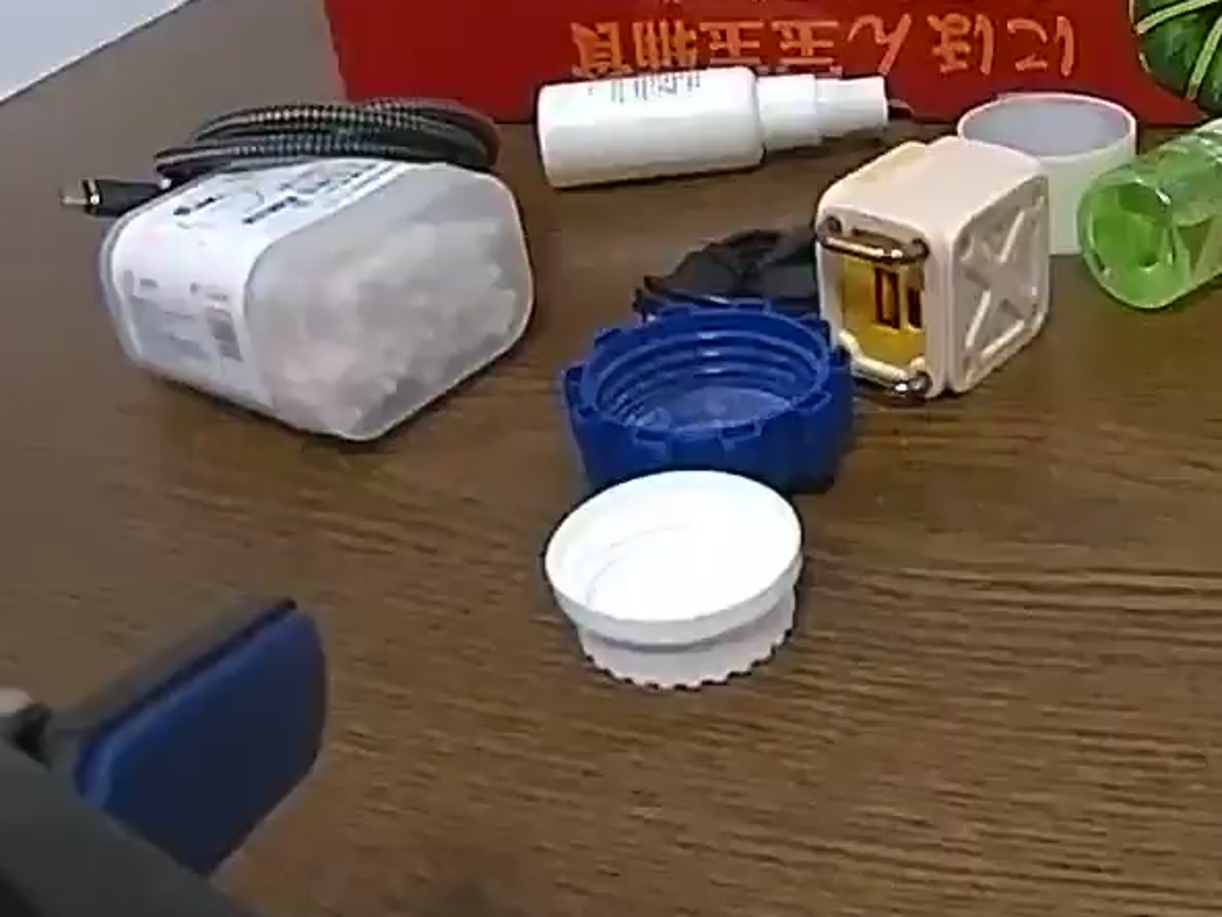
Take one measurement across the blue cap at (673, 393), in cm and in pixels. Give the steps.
Actual size: about 5.4 cm
Edges: (561, 390), (852, 399)
Apparent size = sqrt((852 - 561)^2 + (399 - 390)^2) = 291 px
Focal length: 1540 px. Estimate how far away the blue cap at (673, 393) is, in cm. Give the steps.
Depth = focal length * actual size / apparent size = 1540 * 5.4 / 291 = 28.6 cm
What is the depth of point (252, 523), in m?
0.284
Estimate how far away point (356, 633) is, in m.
0.253
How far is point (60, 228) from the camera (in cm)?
44.2
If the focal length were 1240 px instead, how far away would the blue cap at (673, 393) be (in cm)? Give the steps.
Depth = focal length * actual size / apparent size = 1240 * 5.4 / 291 = 23.0 cm
